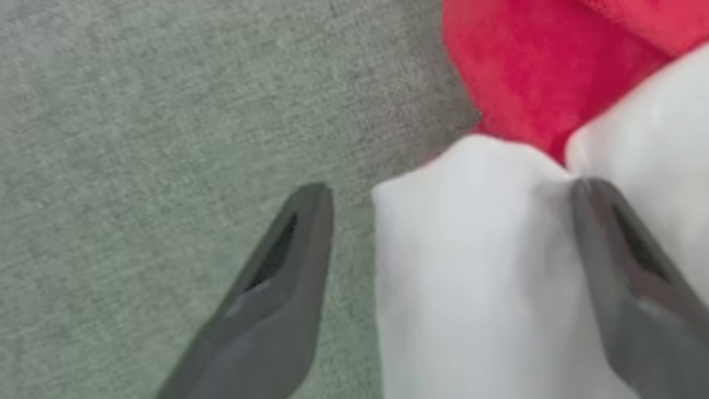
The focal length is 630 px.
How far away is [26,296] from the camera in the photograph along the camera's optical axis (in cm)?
14.4

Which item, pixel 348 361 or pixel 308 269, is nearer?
pixel 308 269

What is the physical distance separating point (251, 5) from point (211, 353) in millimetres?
81

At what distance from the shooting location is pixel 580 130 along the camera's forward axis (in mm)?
111

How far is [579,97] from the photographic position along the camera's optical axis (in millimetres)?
118

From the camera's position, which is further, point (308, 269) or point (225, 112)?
point (225, 112)

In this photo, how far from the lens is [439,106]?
0.431 feet

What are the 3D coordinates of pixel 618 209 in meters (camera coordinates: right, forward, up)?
(0.040, 0.092, -0.002)

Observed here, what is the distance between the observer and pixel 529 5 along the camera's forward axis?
0.110m

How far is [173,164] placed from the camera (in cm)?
13.8

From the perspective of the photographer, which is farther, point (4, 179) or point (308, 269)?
point (4, 179)

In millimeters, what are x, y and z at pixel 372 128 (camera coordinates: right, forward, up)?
(4, 133, 15)

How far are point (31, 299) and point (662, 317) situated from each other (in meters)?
0.123

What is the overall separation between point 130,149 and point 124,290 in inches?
1.13

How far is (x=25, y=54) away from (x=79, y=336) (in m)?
0.059

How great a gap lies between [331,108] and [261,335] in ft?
0.212

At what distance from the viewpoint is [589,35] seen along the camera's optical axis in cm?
11.4

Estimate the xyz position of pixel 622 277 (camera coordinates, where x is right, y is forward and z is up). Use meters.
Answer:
(0.035, 0.080, -0.010)

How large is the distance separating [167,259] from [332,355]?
3.9 centimetres

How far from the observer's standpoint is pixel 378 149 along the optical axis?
134mm

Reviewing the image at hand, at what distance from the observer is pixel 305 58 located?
133 mm
